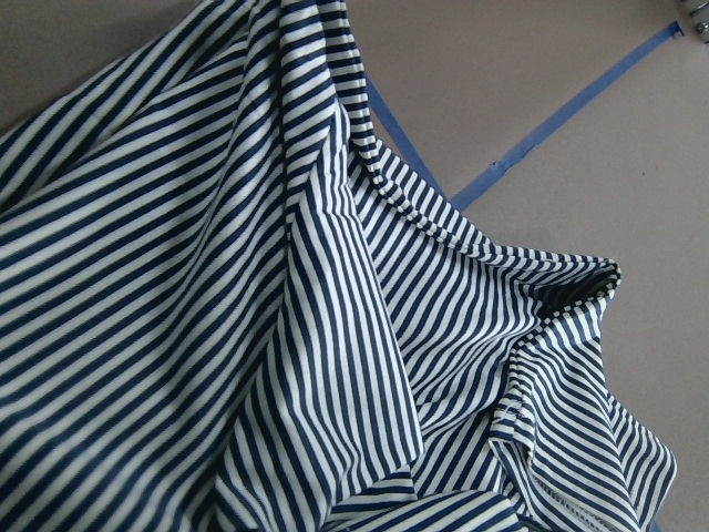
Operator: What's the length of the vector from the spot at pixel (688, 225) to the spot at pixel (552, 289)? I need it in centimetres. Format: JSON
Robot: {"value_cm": 19.8}
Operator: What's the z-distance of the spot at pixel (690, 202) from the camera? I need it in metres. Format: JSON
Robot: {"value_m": 0.407}
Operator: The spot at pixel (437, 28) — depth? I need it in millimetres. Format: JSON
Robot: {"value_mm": 307}
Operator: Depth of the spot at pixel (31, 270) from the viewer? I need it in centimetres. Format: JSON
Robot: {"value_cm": 16.8}
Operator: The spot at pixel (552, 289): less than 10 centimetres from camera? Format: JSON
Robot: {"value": false}
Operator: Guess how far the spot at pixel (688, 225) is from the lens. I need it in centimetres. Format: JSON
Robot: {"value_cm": 39.8}
